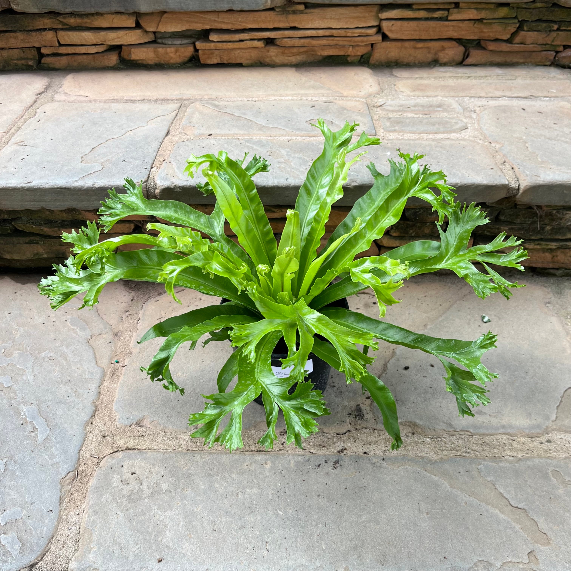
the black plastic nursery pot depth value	990 mm
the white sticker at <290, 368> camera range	971 mm
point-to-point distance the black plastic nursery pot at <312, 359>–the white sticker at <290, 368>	35 mm
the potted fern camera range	976 mm
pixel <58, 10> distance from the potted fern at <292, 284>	814 mm
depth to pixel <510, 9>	1435 mm
